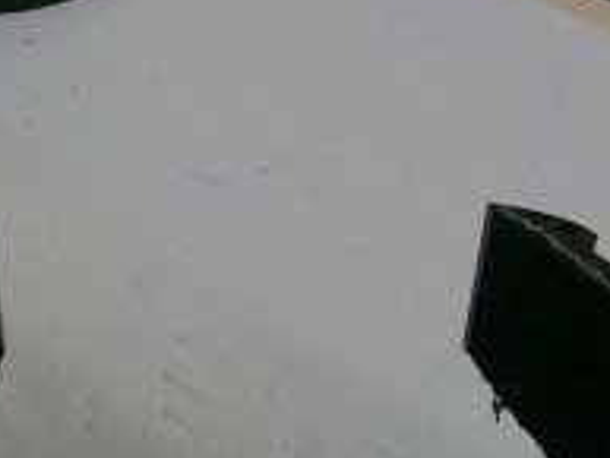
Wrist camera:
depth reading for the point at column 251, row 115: 23.8 cm
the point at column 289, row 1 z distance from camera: 29.0 cm
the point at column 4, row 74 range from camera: 21.9 cm
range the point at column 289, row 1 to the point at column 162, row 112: 9.1 cm
